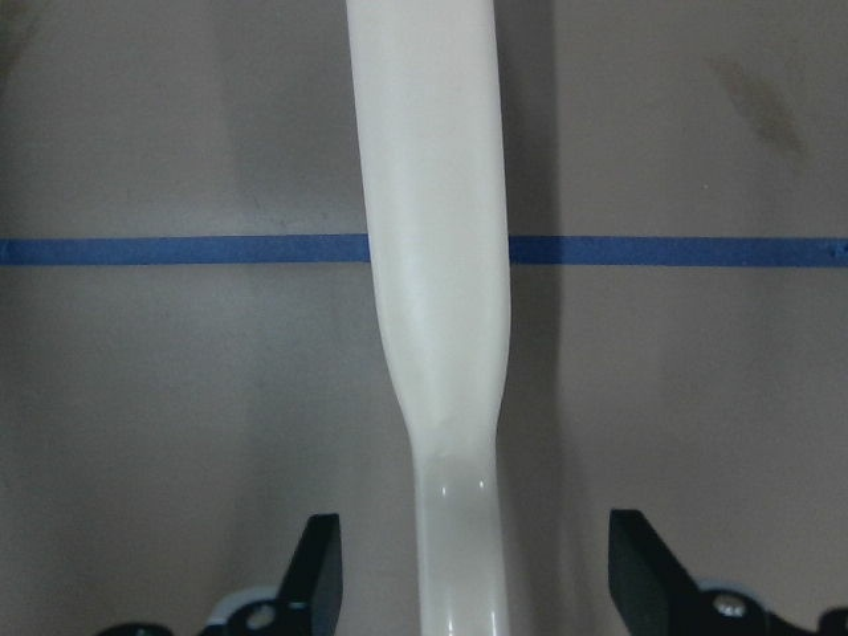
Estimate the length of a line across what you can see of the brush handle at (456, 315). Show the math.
Real size ≈ 3.9 cm
Edges: (379, 321), (509, 311)
Size in the image = √((509 − 379)² + (321 − 311)²) = 130 px
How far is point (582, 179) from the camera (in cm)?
21.3
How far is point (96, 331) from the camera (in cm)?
23.3
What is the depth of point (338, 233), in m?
0.222
